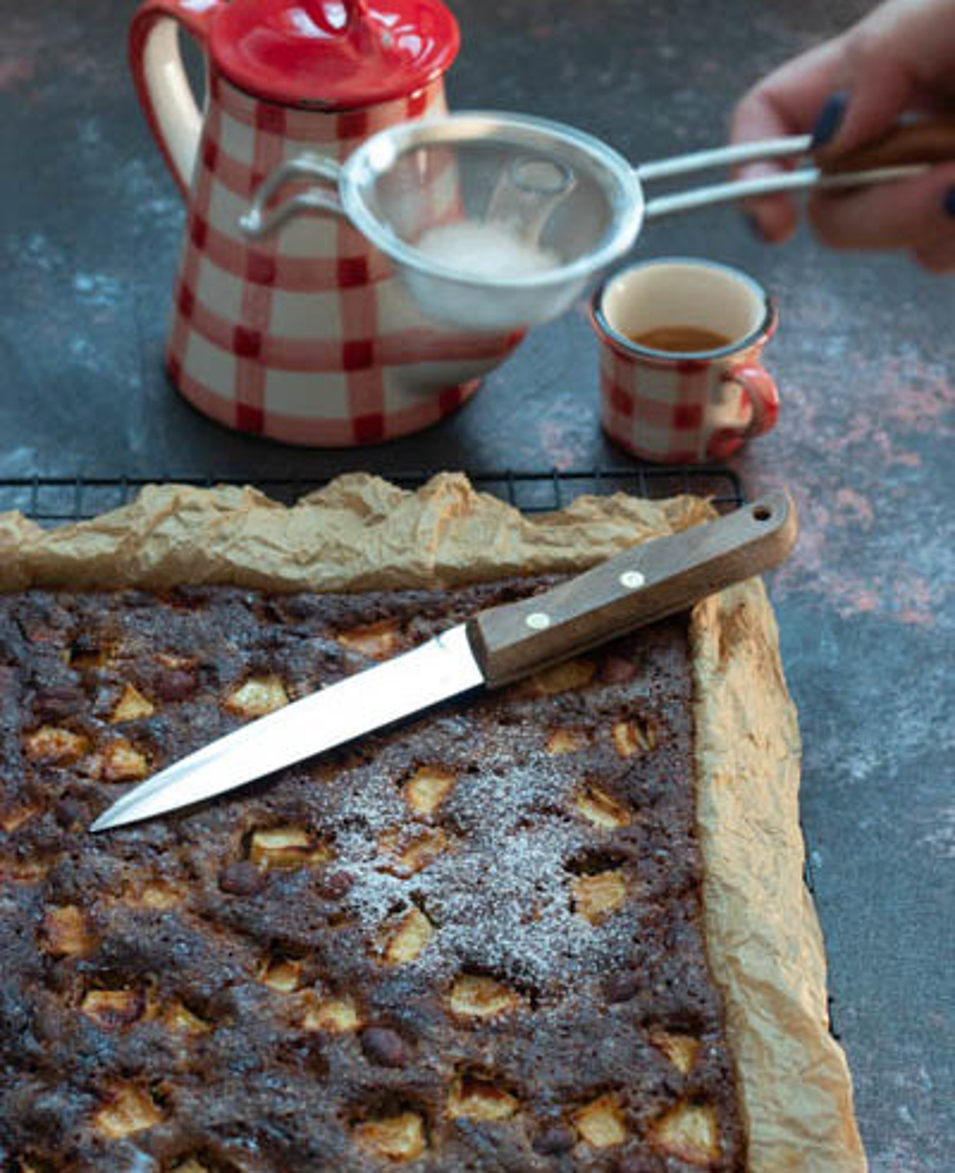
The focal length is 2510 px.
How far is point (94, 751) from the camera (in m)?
0.676
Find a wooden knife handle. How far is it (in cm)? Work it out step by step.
Pixel: (631, 591)
Endpoints: (476, 658), (796, 517)
Apparent size = √((796 − 476)² + (658 − 517)²) = 350 px
True size ≈ 9.7 cm
Distance = focal length × true size ÷ apparent size = 2510 × 9.7 ÷ 350 = 69.6 cm
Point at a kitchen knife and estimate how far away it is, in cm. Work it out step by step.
Pixel: (483, 651)
Endpoints: (91, 827), (793, 517)
Apparent size = √((793 − 91)² + (827 − 517)²) = 767 px
True size ≈ 21.1 cm
Distance = focal length × true size ÷ apparent size = 2510 × 21.1 ÷ 767 = 69.0 cm
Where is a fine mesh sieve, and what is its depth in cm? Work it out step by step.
Pixel: (507, 209)
Endpoints: (244, 223), (917, 166)
Apparent size = √((917 − 244)² + (223 − 166)²) = 675 px
True size ≈ 19.0 cm
Distance = focal length × true size ÷ apparent size = 2510 × 19.0 ÷ 675 = 70.7 cm
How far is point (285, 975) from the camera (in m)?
0.636
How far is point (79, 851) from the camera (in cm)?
65.1
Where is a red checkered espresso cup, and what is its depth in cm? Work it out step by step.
Pixel: (684, 359)
Endpoints: (667, 259), (700, 462)
Apparent size = √((700 − 667)² + (462 − 259)²) = 206 px
True size ≈ 6.5 cm
Distance = focal length × true size ÷ apparent size = 2510 × 6.5 ÷ 206 = 79.2 cm
